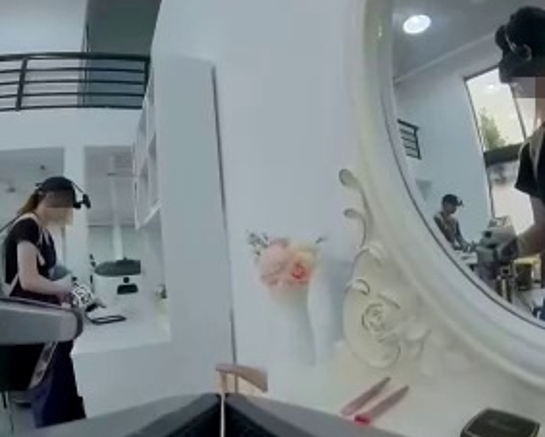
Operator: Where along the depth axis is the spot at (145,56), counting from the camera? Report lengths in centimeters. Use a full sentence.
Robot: In this image, the depth of the spot at (145,56) is roughly 351.2 centimeters.
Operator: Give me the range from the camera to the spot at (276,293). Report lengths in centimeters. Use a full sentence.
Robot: The z-distance from the camera to the spot at (276,293) is 49.9 centimeters.
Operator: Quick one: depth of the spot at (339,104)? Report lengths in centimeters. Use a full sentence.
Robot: Looking through the camera, the spot at (339,104) is about 51.1 centimeters away.
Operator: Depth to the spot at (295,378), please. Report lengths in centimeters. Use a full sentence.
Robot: The camera sees the spot at (295,378) at a depth of 41.9 centimeters.
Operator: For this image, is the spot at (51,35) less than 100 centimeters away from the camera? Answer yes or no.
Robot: no
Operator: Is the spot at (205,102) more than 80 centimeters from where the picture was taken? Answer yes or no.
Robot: yes
